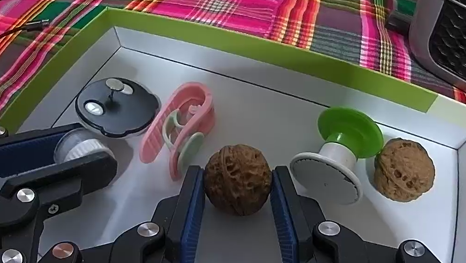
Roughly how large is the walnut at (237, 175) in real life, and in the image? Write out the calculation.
True size ≈ 2.9 cm
Edge pixels: (237, 145), (237, 215)
Size in pixels = 215 − 145 = 70 px
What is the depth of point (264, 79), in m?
0.160
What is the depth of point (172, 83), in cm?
17.0
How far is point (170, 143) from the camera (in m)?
0.129
